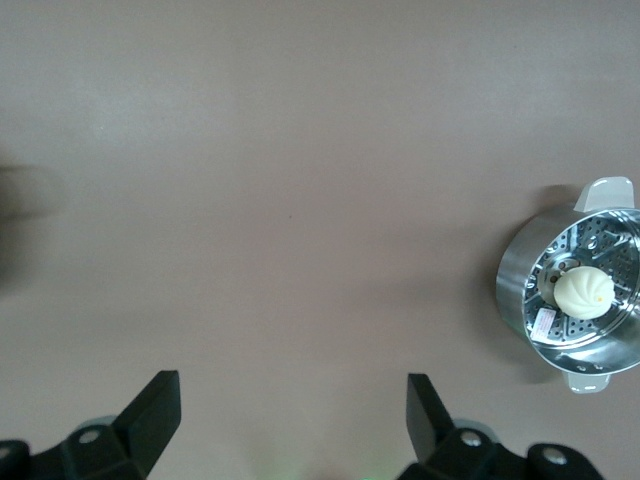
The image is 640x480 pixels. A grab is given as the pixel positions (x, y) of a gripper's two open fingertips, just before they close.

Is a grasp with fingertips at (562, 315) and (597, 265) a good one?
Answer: Yes

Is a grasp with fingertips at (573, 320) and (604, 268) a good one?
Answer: Yes

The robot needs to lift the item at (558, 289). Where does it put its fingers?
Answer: [[563, 315], [597, 265]]

